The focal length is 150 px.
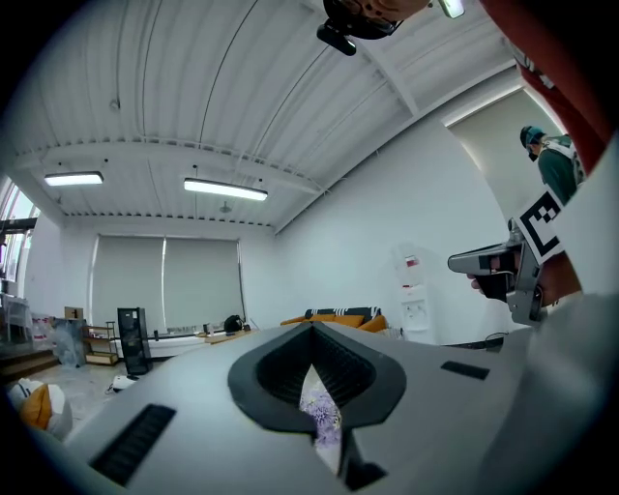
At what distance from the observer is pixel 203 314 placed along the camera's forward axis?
2.419 m

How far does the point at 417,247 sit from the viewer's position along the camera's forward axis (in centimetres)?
141.9

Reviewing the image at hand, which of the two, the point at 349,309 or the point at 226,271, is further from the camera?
the point at 226,271

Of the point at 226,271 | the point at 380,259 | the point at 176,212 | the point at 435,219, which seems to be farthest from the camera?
the point at 226,271

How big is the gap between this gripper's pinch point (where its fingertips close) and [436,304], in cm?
180.8

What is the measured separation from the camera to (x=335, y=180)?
2.152m

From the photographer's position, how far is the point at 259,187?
7.426 feet

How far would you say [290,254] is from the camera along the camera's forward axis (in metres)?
3.357

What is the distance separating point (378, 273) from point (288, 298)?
7.534ft

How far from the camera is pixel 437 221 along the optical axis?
4.095 ft

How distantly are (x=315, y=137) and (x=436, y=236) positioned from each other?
1834 millimetres

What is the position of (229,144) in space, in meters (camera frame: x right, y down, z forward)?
(-0.960, -1.253, 1.399)

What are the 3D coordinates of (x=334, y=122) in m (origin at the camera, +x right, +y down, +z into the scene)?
(0.288, -1.512, 1.406)

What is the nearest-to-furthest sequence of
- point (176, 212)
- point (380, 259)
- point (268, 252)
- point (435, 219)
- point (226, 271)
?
point (435, 219), point (380, 259), point (176, 212), point (226, 271), point (268, 252)

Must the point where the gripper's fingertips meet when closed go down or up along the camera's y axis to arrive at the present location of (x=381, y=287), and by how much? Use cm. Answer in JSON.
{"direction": "down", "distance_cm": 44.3}

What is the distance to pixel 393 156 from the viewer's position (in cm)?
159.6

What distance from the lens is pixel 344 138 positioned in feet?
5.426

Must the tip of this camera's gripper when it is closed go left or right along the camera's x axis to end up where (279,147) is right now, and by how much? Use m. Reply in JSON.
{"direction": "left", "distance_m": 0.407}

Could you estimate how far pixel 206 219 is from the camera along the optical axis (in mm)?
2767

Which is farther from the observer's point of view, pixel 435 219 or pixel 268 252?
pixel 268 252

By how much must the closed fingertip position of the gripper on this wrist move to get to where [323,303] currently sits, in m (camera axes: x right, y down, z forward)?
(0.233, 0.914, 2.396)

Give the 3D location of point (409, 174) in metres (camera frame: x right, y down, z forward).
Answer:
(1.205, -0.904, 1.456)

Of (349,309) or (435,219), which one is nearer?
(435,219)

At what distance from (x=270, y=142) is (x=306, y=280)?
7.953ft

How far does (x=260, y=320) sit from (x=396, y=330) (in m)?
2.711

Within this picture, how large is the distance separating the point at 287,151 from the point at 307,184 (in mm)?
643

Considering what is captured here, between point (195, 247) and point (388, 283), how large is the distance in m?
3.553
